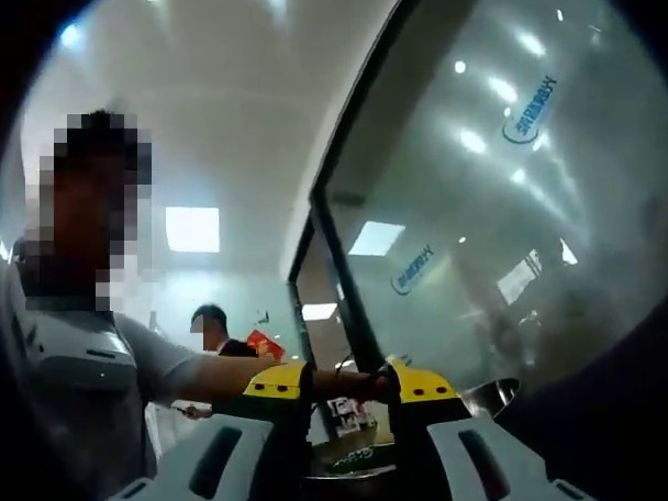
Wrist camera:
Query: Depth of pixel (x=420, y=160) from the viewer?
Result: 2.4 ft
Query: What distance separates pixel (x=383, y=347) from the camera?
Result: 3.0 ft
Query: Now determine: pixel (x=338, y=113) or pixel (x=280, y=303), which is farther from the camera?
Result: Pixel (x=280, y=303)
Query: Say which is more distant from the camera: pixel (x=171, y=224) or pixel (x=167, y=180).
Result: Pixel (x=171, y=224)
Query: Let me know the depth of pixel (x=300, y=134).
Result: 4.2 ft
Query: Straight-line distance, pixel (x=167, y=180) to pixel (x=338, y=113)?
Result: 4.0 ft
Query: how far away is pixel (x=300, y=134) from pixel (x=280, y=303)
Result: 4.8 ft
